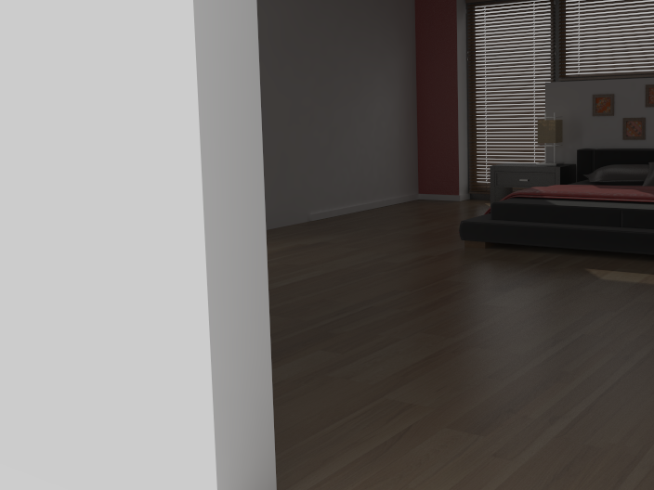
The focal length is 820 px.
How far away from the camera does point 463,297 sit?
169 inches

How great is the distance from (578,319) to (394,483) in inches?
72.9

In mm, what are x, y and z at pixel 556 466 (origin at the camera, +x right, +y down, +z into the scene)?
(630, 606, 2263)

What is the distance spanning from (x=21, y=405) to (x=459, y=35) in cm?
694

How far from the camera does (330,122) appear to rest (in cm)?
756

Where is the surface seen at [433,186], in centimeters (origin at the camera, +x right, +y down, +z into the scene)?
(114, -63, 879)

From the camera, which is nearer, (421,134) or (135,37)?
(135,37)

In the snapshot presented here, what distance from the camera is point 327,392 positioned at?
2934 mm

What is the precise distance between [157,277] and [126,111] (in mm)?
387

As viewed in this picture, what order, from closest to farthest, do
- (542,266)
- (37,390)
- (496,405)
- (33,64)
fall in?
(33,64) → (37,390) → (496,405) → (542,266)

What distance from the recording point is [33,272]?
87.4 inches

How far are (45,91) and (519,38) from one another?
6.83 meters

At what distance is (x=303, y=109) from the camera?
7.24m

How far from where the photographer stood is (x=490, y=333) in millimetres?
3587

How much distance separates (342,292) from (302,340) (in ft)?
3.02

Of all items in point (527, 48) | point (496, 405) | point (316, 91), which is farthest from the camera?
point (527, 48)

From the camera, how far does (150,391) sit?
2.00 meters

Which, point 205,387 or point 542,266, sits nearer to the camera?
point 205,387

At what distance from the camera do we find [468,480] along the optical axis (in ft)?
7.23

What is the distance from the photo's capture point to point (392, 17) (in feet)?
27.1

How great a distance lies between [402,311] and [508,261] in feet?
4.72

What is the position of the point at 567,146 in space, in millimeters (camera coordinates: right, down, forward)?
(2288, -941, 7715)

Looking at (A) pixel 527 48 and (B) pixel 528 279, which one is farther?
(A) pixel 527 48
